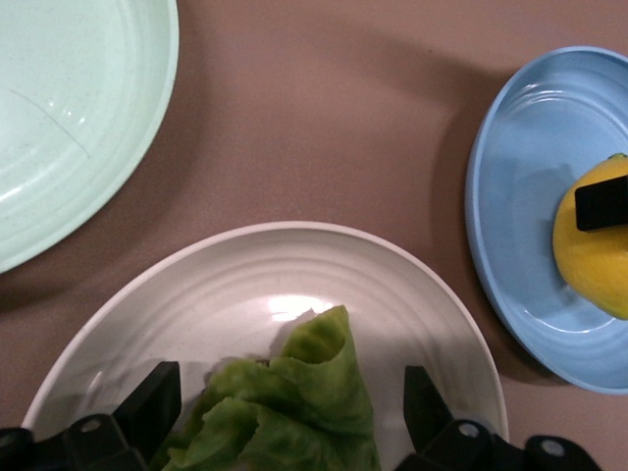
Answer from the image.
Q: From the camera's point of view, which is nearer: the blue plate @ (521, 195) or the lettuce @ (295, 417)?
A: the lettuce
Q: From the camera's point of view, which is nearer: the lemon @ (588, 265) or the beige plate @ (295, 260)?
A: the beige plate
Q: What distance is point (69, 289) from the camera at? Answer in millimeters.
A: roughly 147 mm
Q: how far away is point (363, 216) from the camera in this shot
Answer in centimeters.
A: roughly 19.1 cm
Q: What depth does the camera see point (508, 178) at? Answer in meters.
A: roughly 0.218 m
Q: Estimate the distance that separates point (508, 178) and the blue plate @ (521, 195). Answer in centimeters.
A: roughly 1.4 cm
